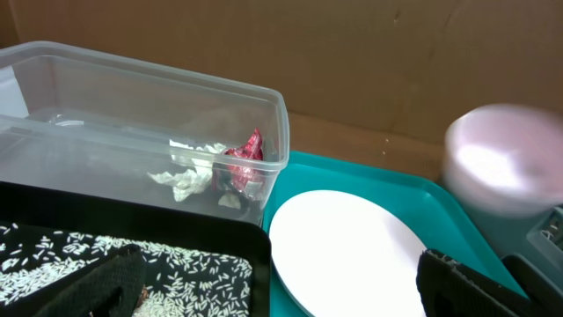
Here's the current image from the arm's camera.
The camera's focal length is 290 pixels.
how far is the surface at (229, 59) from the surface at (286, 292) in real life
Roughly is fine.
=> 45 cm
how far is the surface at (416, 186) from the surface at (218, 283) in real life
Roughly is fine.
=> 37 cm
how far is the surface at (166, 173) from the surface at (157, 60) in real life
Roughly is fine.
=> 40 cm
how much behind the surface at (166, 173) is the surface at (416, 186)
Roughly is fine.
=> 22 cm
